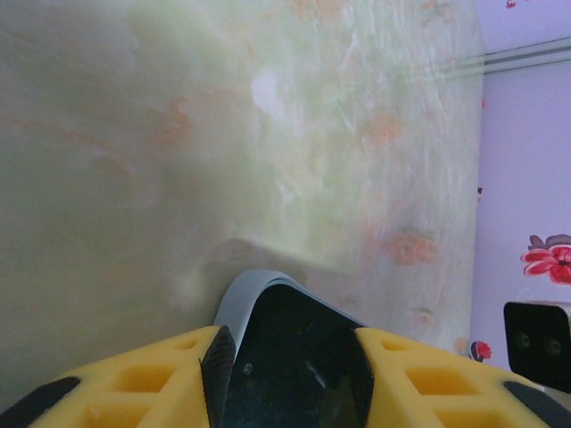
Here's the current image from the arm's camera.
What is the distance between the camera and the phone seen at <294, 358>? [inches]
4.4
What's the distance to point <140, 133> from the camera position? [inches]
3.3
Depth estimate for point <525, 219>, please. [inches]
24.4
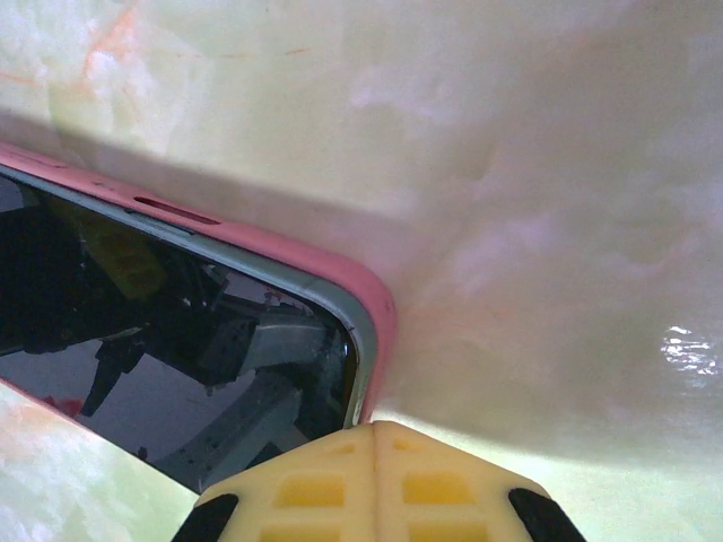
What is the distance between the camera and point <210, 213>? [inches]
4.0
What's the distance to the phone seen at <170, 339> from the camera position? [inches]
4.0
Depth estimate for point <423, 199>, please. [inches]
3.3
